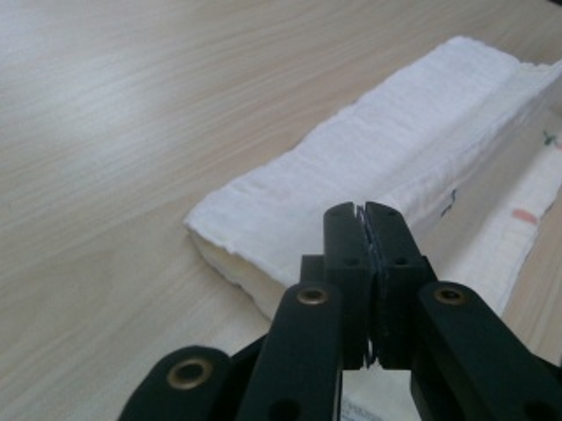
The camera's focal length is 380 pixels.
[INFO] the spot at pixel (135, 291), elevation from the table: 0.0 inches
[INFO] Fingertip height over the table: 2.8 inches
